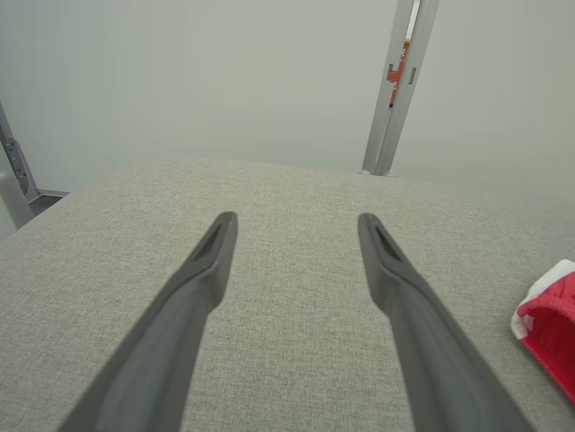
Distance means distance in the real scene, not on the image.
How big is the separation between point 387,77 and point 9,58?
3.012ft

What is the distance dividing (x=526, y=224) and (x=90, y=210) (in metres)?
0.53

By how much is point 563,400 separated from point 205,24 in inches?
30.81

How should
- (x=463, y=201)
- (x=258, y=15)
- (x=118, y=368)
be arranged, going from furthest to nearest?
(x=258, y=15), (x=463, y=201), (x=118, y=368)

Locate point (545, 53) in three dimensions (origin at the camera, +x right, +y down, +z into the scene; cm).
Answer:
(55.8, -35.2, 59.4)

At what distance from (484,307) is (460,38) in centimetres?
61.0

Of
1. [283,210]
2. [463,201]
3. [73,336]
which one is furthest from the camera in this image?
[463,201]

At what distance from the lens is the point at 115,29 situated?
0.63m

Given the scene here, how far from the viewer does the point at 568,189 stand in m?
0.76

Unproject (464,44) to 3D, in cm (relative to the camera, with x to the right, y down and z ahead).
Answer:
(37.9, -36.8, 60.1)

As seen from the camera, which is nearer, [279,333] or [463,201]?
[279,333]

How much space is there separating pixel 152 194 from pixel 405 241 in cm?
30.0

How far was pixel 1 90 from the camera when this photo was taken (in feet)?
2.36

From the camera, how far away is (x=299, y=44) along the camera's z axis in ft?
2.06

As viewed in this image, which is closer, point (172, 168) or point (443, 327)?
point (443, 327)

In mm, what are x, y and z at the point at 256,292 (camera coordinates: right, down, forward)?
(-26, 62, 241)

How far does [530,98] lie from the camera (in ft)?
2.12

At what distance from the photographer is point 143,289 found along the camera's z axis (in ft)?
0.78

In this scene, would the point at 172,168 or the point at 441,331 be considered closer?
the point at 441,331

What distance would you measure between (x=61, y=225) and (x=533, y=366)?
1.452ft

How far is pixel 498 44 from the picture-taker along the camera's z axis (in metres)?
0.59

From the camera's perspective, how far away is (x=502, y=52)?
0.60m

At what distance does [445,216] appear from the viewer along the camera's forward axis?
35.6cm
